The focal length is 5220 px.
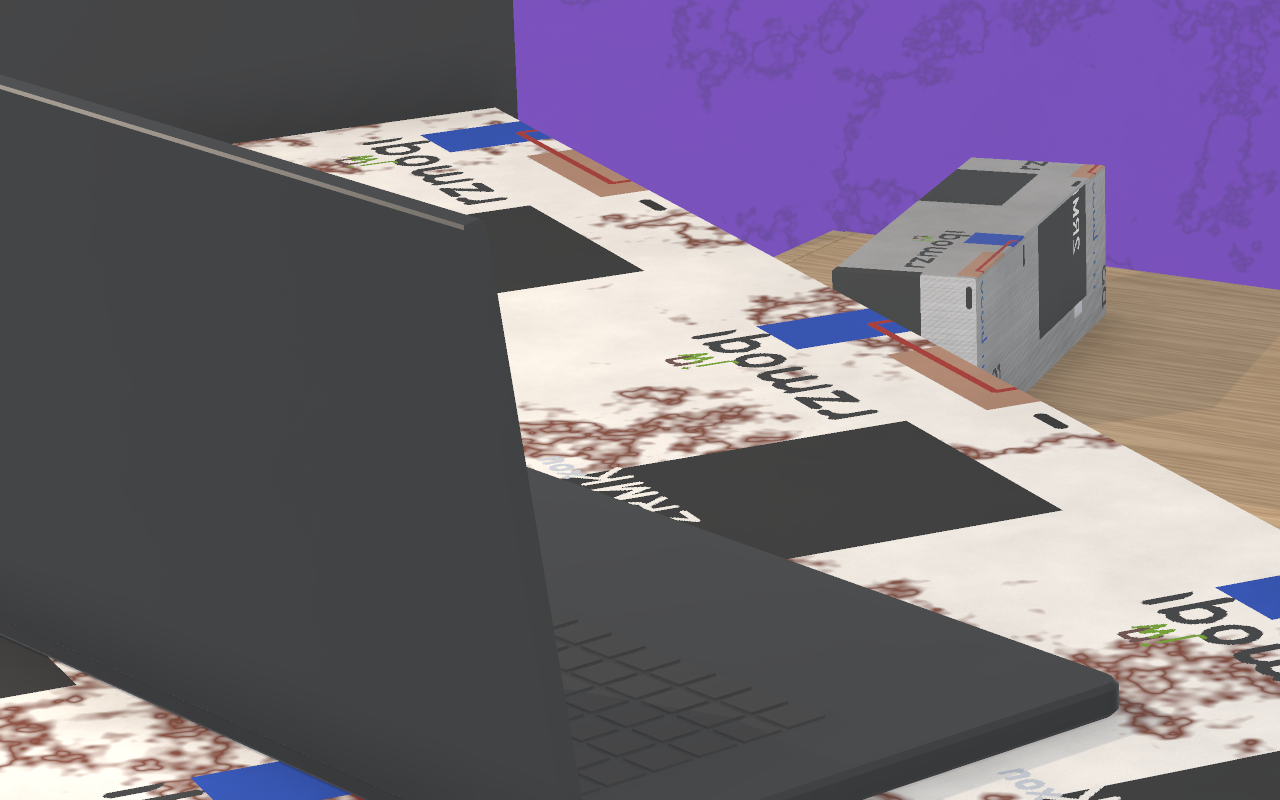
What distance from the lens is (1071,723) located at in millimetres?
1742

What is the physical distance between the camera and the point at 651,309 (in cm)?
225.1

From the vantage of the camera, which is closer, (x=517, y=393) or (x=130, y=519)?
(x=130, y=519)

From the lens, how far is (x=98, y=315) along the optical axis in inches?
68.14

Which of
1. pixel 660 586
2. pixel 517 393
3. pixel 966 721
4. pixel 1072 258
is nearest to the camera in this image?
pixel 966 721

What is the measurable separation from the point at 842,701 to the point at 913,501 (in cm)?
25.1

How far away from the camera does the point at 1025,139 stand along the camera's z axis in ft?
13.52

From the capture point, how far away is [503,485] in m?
1.57

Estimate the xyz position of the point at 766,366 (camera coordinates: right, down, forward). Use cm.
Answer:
(5.2, -1.4, 216.3)

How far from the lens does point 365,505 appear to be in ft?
5.37

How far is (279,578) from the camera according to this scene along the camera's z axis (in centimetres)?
169.7

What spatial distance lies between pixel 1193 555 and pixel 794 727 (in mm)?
249

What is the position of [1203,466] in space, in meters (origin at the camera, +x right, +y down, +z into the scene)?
(0.256, 0.030, 2.373)

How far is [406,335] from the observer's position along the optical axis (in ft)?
5.19

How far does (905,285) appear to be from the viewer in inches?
94.97

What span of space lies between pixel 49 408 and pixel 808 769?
0.30m

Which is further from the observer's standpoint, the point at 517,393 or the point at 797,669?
the point at 517,393

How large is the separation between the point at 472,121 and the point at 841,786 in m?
0.95

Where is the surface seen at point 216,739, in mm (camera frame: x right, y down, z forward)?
(-143, 115, 1765)

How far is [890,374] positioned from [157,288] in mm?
523

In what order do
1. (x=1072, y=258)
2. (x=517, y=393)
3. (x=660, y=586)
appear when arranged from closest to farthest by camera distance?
(x=660, y=586), (x=517, y=393), (x=1072, y=258)

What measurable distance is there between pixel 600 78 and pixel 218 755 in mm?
2319

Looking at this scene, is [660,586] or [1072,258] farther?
[1072,258]
